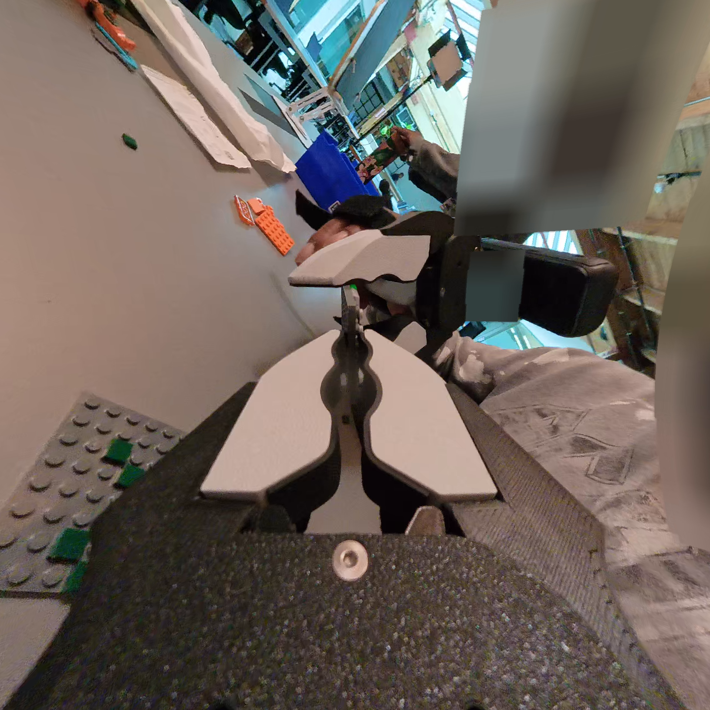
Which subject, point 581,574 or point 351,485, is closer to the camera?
point 581,574

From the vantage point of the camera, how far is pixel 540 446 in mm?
289

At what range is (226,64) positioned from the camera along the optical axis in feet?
2.015

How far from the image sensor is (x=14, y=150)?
0.148 meters

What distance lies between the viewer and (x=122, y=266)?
168 mm

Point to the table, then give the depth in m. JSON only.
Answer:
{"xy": [115, 292], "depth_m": 0.157}

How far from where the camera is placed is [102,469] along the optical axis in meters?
0.114

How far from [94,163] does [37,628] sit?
0.765 feet

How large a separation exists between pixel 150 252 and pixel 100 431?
0.399 ft

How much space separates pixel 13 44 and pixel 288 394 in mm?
284

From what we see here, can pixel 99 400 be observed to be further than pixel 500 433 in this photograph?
Yes

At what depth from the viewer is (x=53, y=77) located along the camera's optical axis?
0.630 feet

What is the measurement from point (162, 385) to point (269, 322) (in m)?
0.122

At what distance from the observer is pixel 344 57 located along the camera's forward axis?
30.86 inches

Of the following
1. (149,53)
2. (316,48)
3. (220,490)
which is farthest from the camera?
(316,48)

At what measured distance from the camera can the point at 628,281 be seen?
4469 mm

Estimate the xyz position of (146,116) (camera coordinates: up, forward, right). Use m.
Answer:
(0.208, 0.259, -0.181)

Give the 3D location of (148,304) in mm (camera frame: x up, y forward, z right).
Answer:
(29, 169, -118)
